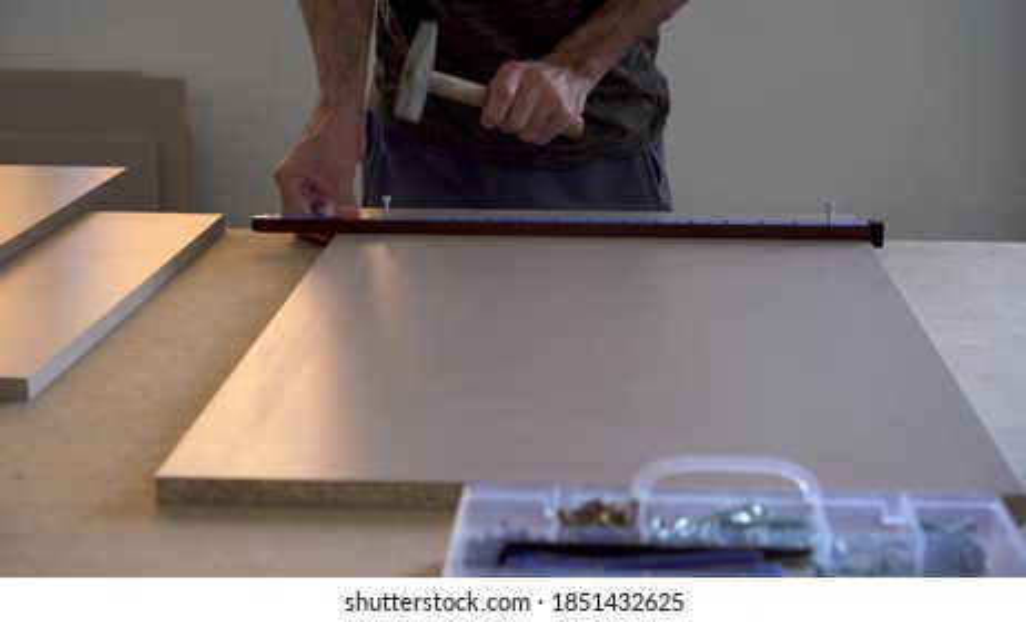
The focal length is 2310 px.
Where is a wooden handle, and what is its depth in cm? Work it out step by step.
Position in the image: (480, 96)
Edge pixels: (431, 81), (582, 132)
Size in the image = sqrt((582 - 431)^2 + (132 - 81)^2) = 159 px
True size ≈ 23.0 cm
Depth = focal length * true size / size in the image = 2310 * 23.0 / 159 = 334.2 cm
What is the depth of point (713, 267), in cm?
313.5
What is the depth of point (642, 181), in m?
3.759
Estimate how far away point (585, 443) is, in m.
2.568
